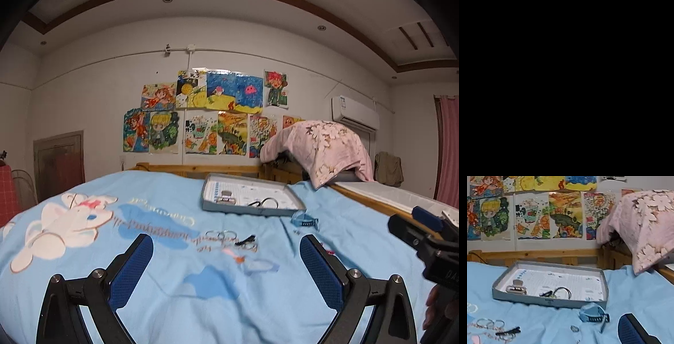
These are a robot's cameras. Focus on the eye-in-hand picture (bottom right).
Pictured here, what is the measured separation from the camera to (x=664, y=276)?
665mm

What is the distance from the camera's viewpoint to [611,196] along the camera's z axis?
145.7 cm

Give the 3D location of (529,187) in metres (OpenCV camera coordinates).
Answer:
(-0.310, -0.573, 1.410)

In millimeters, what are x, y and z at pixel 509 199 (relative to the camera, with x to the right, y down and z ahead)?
(-473, -486, 1416)

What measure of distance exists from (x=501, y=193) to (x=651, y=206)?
1147 mm

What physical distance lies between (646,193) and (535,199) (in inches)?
34.82

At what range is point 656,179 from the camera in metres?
1.45

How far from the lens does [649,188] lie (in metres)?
1.46

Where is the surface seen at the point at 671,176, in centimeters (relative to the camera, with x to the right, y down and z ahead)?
(94.8, -73.7, 145.1)

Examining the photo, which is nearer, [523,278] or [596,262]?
[523,278]

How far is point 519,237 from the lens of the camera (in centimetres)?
147.2

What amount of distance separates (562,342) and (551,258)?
3.709ft

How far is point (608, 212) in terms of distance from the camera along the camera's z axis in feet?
4.85

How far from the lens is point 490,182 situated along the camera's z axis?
1.38m

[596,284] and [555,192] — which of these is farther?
[555,192]

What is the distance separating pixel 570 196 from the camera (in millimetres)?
1441

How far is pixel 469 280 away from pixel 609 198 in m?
1.23

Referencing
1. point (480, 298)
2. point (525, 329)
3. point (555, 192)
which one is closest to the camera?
point (525, 329)

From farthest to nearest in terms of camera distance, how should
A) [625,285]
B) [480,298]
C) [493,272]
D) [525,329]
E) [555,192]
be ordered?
[555,192] → [493,272] → [625,285] → [480,298] → [525,329]

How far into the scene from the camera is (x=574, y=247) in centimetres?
150.8

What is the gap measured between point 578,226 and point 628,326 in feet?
4.65

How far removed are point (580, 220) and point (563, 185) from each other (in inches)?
12.16
